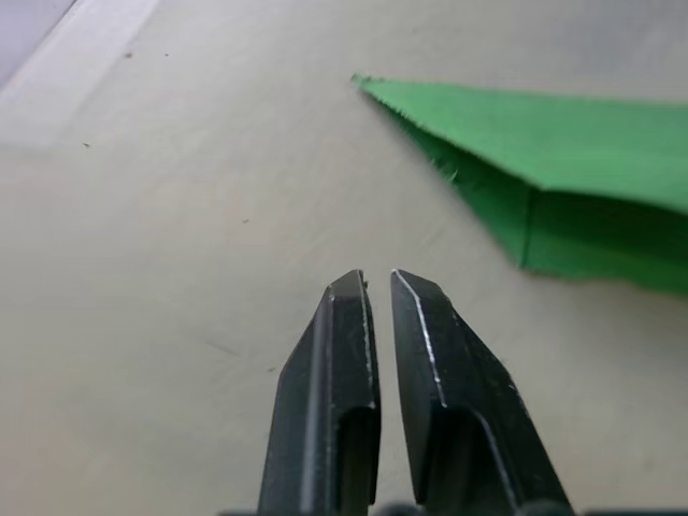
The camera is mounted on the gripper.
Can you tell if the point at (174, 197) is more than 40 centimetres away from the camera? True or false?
False

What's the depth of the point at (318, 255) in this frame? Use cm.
13.6 centimetres

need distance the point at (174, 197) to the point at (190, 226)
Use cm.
1.6 centimetres

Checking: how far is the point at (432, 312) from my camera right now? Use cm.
7.4 centimetres

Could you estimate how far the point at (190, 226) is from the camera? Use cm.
15.2 centimetres

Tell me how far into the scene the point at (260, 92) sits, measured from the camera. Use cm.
17.5 centimetres

